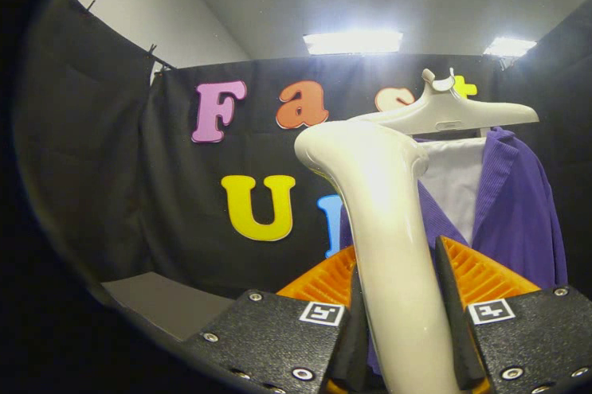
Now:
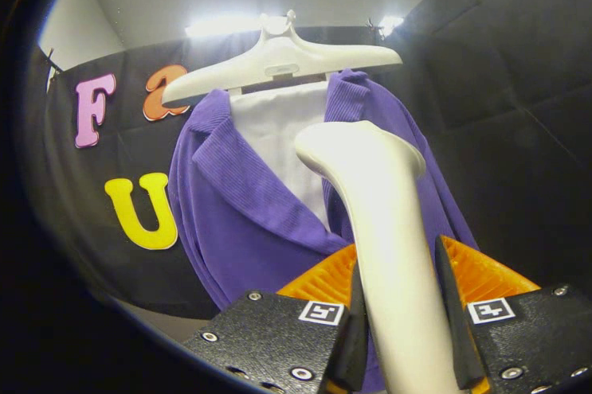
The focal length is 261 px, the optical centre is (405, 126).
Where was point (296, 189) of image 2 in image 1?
[453, 219]
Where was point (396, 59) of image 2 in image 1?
[534, 117]
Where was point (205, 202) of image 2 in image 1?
hidden
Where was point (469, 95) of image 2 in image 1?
[585, 137]
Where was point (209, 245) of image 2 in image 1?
hidden
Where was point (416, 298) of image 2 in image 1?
on the gripper
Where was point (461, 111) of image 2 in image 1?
[576, 152]
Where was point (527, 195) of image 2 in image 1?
out of view
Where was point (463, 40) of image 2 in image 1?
[584, 84]
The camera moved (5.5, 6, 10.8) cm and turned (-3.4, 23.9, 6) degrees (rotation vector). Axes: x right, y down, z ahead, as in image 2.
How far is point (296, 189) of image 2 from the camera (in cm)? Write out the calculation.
In image 1: (453, 219)
Lens distortion: too large to triangulate
Depth: about 26.9 cm
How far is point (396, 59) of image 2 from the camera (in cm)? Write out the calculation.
In image 1: (534, 117)
Lens distortion: too large to triangulate
Depth: about 41.7 cm
